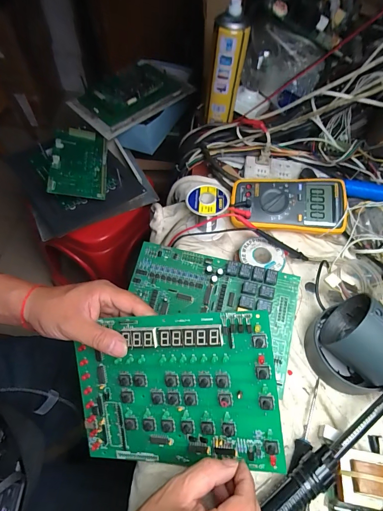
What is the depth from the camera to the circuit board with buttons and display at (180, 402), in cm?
30.7
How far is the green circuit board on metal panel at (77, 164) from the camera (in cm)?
69.1
